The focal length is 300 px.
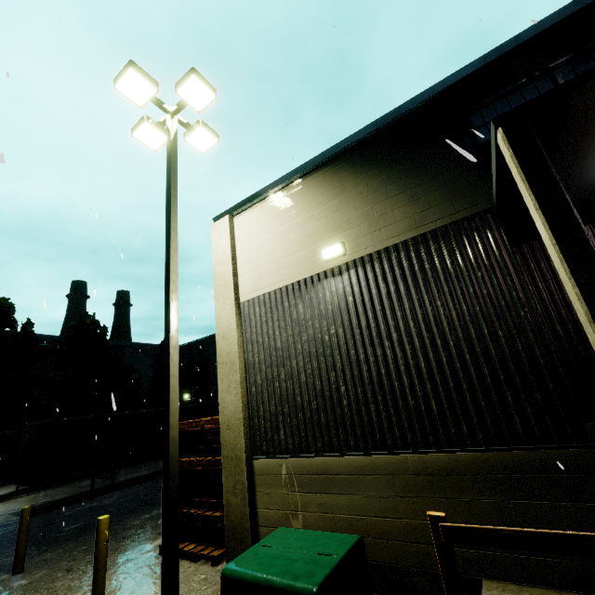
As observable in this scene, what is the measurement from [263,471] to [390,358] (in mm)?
3509

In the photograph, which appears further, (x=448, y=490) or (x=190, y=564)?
(x=190, y=564)

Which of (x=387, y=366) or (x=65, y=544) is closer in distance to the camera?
(x=387, y=366)

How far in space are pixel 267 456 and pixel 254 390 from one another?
1354mm

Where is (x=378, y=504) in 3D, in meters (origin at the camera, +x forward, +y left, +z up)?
(4.76, -1.30, -3.31)

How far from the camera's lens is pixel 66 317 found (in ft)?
163

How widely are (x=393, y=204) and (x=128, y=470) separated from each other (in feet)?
79.8

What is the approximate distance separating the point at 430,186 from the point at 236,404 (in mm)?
5866

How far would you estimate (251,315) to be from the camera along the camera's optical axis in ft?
23.3

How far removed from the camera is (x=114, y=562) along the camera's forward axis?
22.4 ft

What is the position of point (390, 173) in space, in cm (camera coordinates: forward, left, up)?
(587, -182, 245)

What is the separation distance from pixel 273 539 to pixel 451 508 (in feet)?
8.43

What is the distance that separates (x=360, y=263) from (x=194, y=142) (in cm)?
578

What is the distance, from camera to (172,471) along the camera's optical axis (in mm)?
4688

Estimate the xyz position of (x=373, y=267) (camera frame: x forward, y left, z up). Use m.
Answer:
(5.65, -1.44, 0.57)

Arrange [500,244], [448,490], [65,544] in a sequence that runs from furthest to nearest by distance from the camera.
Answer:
1. [65,544]
2. [500,244]
3. [448,490]

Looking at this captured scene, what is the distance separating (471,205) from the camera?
492cm

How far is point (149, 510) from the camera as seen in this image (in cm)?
1048

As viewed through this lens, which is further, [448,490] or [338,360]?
[338,360]

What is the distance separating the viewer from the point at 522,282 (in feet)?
14.2

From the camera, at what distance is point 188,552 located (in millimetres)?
6449

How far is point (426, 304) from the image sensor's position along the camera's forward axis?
4.99 metres

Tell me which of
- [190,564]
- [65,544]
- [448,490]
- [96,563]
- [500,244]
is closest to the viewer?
[448,490]
